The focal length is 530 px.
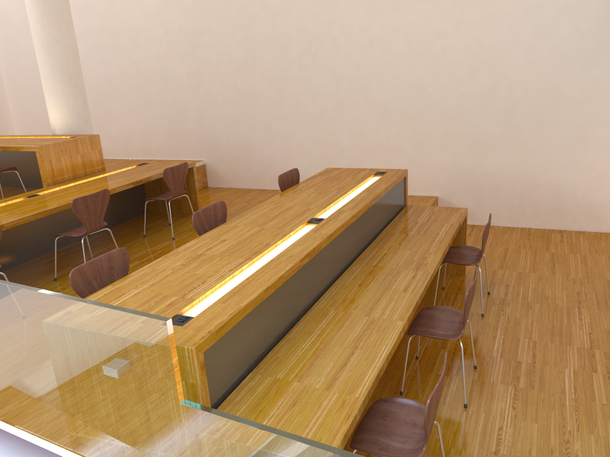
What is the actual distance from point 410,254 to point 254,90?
12.7 feet

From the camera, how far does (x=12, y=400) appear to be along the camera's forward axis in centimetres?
244

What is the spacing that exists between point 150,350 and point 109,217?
415 centimetres

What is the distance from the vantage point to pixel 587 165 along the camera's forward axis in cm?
533

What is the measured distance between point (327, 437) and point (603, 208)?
4691mm

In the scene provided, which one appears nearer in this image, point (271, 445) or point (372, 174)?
point (271, 445)

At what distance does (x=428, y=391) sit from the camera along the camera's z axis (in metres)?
3.07

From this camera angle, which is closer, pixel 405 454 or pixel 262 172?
pixel 405 454

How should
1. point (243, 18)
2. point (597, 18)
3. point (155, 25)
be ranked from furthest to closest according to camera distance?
point (155, 25) → point (243, 18) → point (597, 18)

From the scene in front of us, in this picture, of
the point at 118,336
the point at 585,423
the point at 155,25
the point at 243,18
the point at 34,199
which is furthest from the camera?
the point at 155,25

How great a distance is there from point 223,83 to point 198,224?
385cm

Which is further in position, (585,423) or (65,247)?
(65,247)

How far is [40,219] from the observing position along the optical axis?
4.88 metres

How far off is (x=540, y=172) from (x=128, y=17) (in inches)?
217

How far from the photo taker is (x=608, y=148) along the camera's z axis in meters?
5.20

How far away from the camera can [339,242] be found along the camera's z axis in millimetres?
3230

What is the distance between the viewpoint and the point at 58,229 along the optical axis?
16.6 feet

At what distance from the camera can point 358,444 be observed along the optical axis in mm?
2139

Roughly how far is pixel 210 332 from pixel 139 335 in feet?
0.90

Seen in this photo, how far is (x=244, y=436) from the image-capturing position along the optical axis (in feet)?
5.69

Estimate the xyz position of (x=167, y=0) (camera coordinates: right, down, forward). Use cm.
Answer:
(-175, -290, 672)

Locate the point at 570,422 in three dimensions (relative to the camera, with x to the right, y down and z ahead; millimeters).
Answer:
(1379, 1007, 2744)

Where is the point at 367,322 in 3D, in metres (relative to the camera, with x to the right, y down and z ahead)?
(0.32, 0.47, 2.65)
